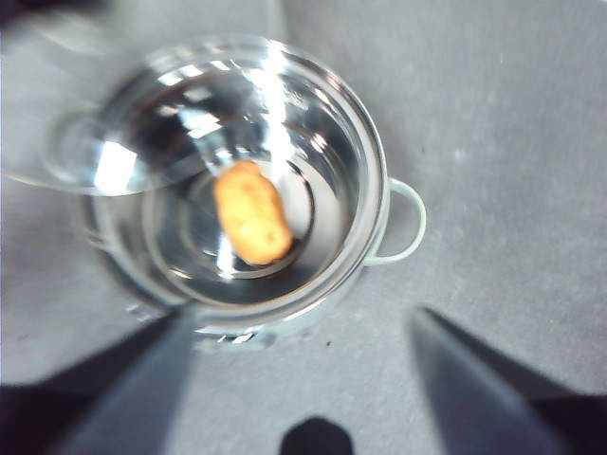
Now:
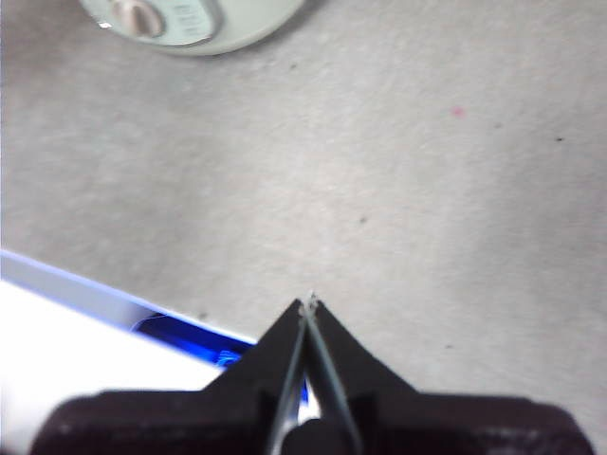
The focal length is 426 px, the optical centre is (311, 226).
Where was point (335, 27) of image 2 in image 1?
[367, 305]
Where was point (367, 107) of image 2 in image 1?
[397, 396]
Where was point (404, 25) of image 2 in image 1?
[432, 310]
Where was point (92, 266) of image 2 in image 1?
out of view
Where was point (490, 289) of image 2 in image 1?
out of view
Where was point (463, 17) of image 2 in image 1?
[486, 308]
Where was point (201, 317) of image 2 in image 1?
out of view
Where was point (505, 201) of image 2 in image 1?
out of view
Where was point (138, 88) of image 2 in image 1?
hidden
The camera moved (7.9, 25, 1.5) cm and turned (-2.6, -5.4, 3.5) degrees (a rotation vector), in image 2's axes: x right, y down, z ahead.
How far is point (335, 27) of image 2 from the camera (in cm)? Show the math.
Same point in image 1: (367, 305)
Lens distortion: small
Without the rotation = (367, 305) rotated by (2.6, 5.4, -3.5) degrees = (412, 282)
Parallax in y = 282 - 27 = 255 px
Pixels from centre = 282 - 226 = 56 px
Depth = (focal length * move down - pixels from centre * move ahead) / parallax = (426 * 25 - 56 * 1.5) / 255 = (10650 - 84) / 255 = 10566 / 255 = 41.4 cm
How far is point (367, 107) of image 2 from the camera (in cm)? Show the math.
Same point in image 1: (397, 396)
Lens distortion: small
Without the rotation = (397, 396) rotated by (2.6, 5.4, -3.5) degrees = (448, 371)
Parallax in y = 371 - 107 = 264 px
Pixels from centre = 371 - 226 = 145 px
Depth = (focal length * move down - pixels from centre * move ahead) / parallax = (426 * 25 - 145 * 1.5) / 264 = (10650 - 217.5) / 264 = 10432.5 / 264 = 39.5 cm
